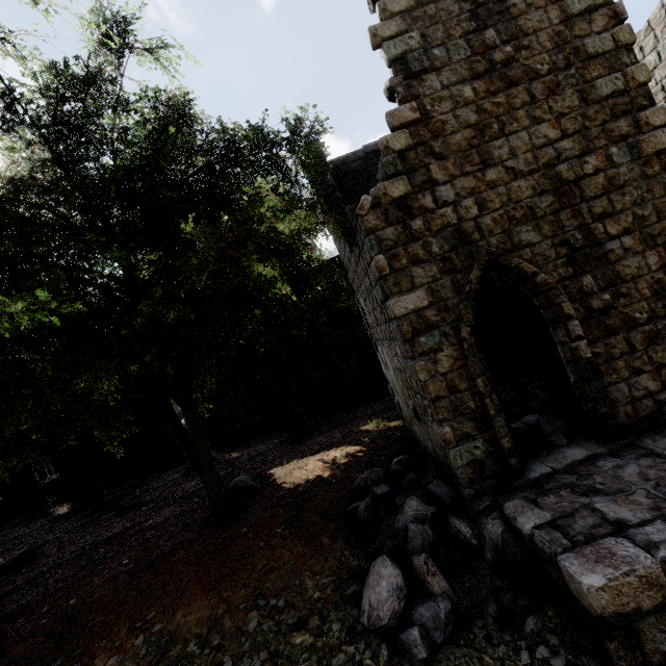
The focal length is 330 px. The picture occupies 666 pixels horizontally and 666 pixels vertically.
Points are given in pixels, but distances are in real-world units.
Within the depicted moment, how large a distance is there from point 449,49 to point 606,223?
440 centimetres

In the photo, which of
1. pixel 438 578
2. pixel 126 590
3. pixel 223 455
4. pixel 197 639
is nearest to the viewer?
pixel 438 578

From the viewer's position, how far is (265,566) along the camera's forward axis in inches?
262

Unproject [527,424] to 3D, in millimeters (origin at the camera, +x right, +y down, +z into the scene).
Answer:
(4182, 1962, 7176)

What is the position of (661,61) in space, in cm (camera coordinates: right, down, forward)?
(1011, -834, 1025)

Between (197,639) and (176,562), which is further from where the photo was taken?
(176,562)

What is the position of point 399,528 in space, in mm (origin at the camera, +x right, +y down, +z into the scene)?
(1251, 3694, 6305)

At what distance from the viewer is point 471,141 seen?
20.5 feet

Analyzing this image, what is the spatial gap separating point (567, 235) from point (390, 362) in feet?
16.2

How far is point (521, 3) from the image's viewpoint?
6324 millimetres

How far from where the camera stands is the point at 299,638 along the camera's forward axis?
521 centimetres

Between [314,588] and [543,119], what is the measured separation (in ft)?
31.4

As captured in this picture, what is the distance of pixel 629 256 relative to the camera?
20.2ft

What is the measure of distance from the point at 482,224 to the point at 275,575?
305 inches

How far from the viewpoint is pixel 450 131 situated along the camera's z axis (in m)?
6.26

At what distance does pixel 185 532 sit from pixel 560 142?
40.5ft

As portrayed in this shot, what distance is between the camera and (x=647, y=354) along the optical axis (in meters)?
6.09

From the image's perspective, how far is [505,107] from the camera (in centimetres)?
627

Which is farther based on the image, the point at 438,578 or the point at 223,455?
the point at 223,455

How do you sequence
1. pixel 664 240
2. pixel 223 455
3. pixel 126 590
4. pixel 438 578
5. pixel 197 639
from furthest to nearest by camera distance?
pixel 223 455 → pixel 126 590 → pixel 664 240 → pixel 197 639 → pixel 438 578

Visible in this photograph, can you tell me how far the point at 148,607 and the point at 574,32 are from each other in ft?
45.0

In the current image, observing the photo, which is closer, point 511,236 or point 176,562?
point 511,236

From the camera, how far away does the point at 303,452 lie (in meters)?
12.7
